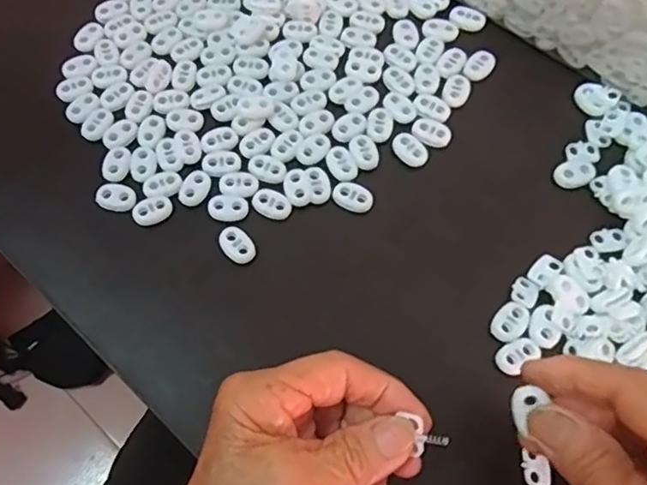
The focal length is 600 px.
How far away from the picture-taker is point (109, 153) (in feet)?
1.100

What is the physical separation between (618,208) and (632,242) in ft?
0.065

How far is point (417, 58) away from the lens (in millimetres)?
388

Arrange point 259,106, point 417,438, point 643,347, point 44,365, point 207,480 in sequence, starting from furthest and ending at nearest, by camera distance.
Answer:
point 44,365 → point 259,106 → point 643,347 → point 417,438 → point 207,480

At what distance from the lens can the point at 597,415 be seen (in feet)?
0.859

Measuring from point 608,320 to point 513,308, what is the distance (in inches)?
1.75

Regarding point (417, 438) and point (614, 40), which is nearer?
point (417, 438)

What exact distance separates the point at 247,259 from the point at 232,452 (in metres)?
0.123

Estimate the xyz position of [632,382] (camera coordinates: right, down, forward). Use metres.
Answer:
(0.109, 0.050, 0.231)

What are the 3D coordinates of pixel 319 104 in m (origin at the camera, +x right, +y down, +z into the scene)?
(-0.004, -0.084, 0.366)

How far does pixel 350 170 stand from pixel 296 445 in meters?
0.171

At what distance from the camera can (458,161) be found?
36.2 cm

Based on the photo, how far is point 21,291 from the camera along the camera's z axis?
1030mm

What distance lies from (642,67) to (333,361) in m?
0.259

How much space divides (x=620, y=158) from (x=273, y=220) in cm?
20.5

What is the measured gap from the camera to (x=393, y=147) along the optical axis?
1.181 ft

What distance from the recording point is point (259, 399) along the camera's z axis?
0.758 ft

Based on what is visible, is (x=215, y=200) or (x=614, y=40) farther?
(x=614, y=40)

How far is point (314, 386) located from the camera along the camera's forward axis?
24.0 cm

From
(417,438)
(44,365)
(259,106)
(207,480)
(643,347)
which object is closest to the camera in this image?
(207,480)

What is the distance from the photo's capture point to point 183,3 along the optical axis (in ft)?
1.271

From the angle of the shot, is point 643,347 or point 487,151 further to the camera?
point 487,151

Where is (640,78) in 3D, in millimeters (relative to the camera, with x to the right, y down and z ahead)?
(180, -95, 375)
